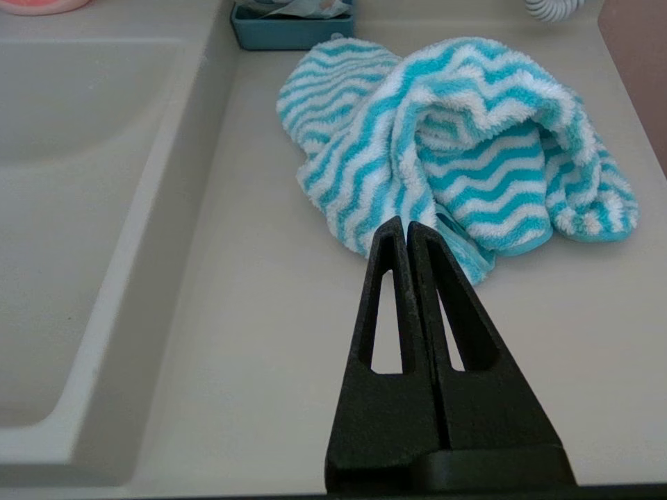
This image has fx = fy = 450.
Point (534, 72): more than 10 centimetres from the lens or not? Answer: Yep
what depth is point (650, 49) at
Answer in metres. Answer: About 0.427 metres
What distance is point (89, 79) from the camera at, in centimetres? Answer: About 40.0 centimetres
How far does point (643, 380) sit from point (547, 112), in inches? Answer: About 6.7 inches
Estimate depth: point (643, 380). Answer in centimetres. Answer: About 25.2 centimetres
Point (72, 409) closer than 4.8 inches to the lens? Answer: Nope
